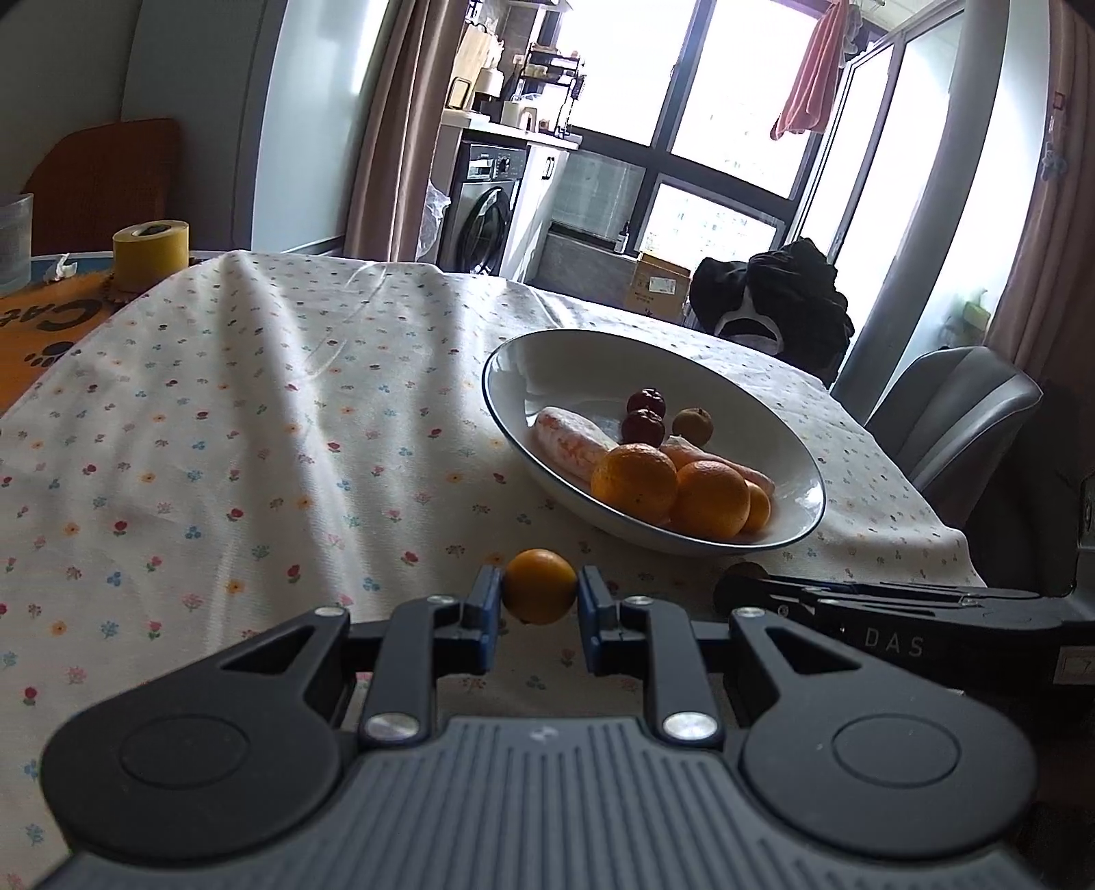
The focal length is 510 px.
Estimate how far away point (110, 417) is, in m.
0.201
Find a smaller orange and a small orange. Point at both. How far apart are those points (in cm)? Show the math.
Smaller orange: pixel (538, 582), depth ≈ 13.9 cm
Small orange: pixel (633, 480), depth ≈ 21.5 cm
Gap across the image ≈ 4.7 cm
Depth gap = 21.5 - 13.9 = 7.6 cm
Distance = √(gap across the image² + depth gap²) = √(4.7² + 7.6²) = 8.9 cm
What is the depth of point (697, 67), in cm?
200.9
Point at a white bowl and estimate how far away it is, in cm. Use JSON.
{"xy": [583, 372], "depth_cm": 33.3}
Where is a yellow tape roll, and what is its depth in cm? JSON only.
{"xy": [150, 251], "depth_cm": 31.9}
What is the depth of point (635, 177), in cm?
248.9
